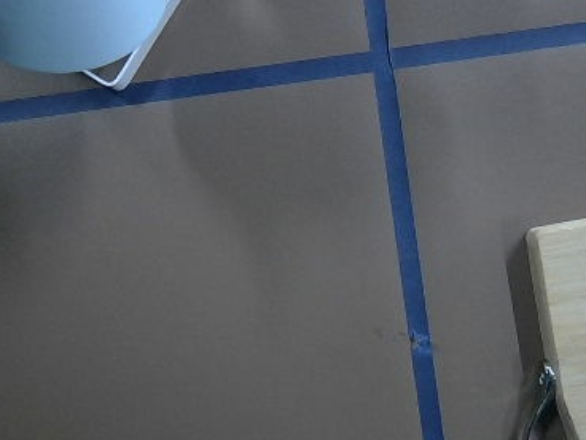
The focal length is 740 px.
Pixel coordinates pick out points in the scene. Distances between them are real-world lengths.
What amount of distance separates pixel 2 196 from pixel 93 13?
147 mm

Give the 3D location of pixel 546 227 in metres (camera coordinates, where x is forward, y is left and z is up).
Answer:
(0.333, -0.117, -0.003)

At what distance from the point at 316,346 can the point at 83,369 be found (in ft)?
0.360

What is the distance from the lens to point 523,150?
13.57 inches

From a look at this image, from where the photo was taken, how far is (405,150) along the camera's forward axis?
0.348 m

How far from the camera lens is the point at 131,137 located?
1.164 feet

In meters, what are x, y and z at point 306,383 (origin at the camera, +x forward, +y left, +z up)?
(0.349, -0.006, -0.077)

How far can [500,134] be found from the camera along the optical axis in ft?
1.133

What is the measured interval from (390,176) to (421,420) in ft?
0.382

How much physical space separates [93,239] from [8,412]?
0.090 m

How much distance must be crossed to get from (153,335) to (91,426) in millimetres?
52

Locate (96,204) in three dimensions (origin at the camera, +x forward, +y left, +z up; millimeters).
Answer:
(355, 92, 7)

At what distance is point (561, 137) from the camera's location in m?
0.344

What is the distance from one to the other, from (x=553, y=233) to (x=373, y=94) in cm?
10.5

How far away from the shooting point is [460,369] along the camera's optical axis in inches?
13.61

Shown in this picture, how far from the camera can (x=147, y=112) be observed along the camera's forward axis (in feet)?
1.163

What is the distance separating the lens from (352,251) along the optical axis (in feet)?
1.144

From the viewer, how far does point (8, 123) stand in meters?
0.358
